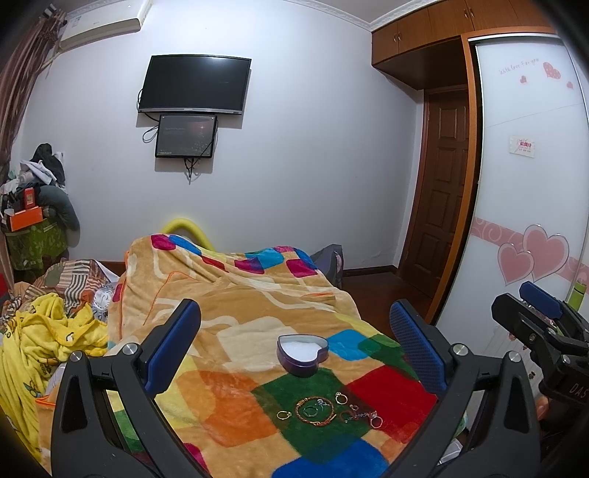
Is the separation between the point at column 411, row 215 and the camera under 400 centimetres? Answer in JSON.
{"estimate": true}

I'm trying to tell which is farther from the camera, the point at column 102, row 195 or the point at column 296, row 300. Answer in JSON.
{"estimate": "point at column 102, row 195"}

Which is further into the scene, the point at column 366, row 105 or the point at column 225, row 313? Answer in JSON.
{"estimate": "point at column 366, row 105"}

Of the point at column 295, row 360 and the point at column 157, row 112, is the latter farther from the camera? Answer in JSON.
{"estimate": true}

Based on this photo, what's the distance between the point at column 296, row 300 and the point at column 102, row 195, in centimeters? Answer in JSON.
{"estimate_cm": 156.5}

